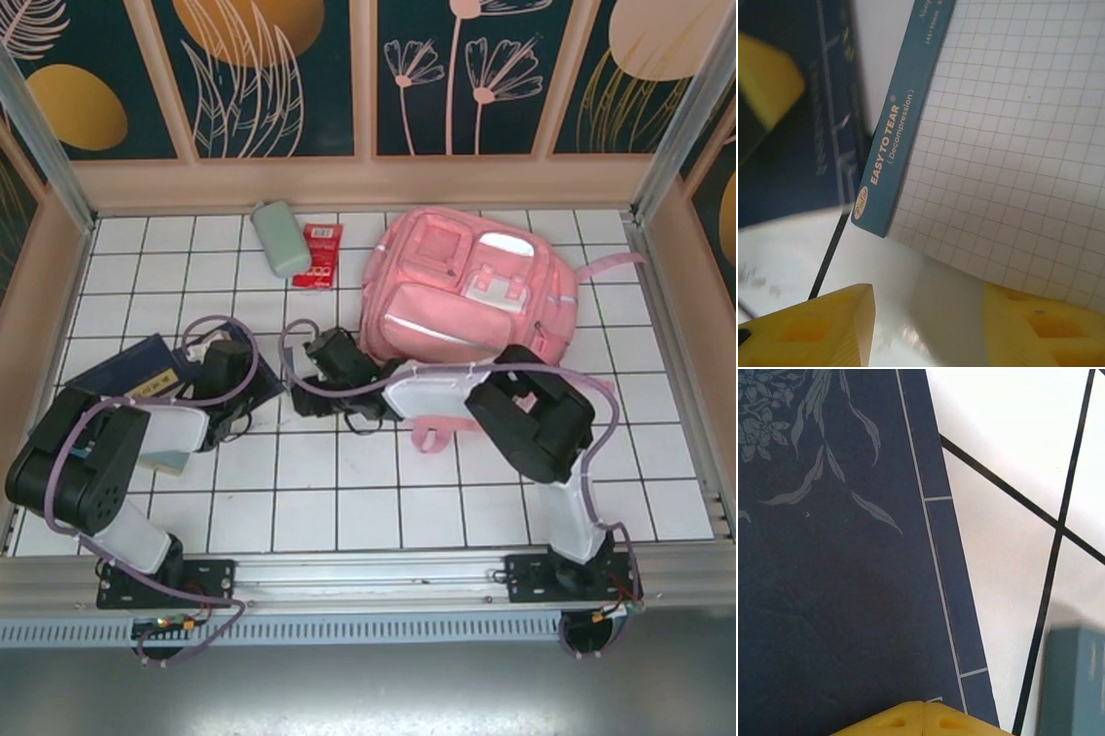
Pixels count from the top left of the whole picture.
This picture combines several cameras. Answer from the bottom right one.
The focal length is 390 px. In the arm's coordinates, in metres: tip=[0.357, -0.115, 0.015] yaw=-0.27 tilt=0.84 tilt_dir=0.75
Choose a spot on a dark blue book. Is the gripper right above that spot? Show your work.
Dark blue book: at (771, 562)
Spot straight below the gripper: (920, 722)
Error right in the picture ≈ -0.038 m
Error up in the picture ≈ 0.036 m
Picture right, in the arm's axes = (cos(yaw), sin(yaw)) = (cos(-0.27), sin(-0.27)) = (0.964, -0.267)
Picture up, in the arm's axes = (-sin(yaw), cos(yaw)) = (0.267, 0.964)
Move = error right * picture right + error up * picture up = -0.038 * (0.964, -0.267) + 0.036 * (0.267, 0.964) = (-0.027, 0.045) m
Target = tip + move = (0.357, -0.115) + (-0.027, 0.045) = (0.330, -0.070) m
Distance to move = sqrt((-0.027)^2 + 0.045^2) = 0.052 m
Lined up (within 0.02 m)? 0.052 >= 0.02, so no
